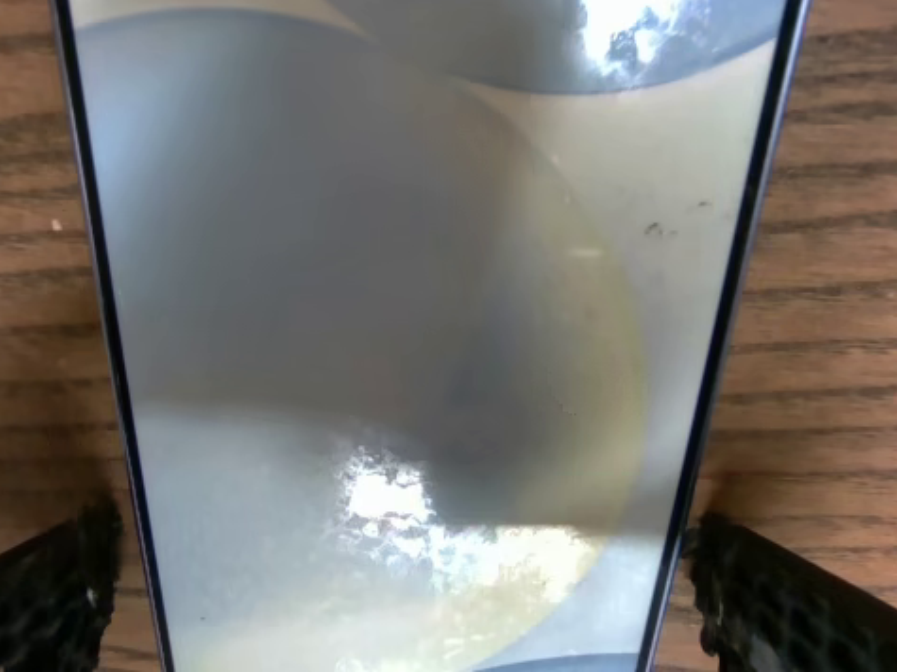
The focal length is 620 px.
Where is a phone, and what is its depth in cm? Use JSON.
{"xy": [423, 184], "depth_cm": 6.9}
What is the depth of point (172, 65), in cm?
6.6
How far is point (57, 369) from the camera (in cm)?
8.5
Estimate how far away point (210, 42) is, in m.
0.065
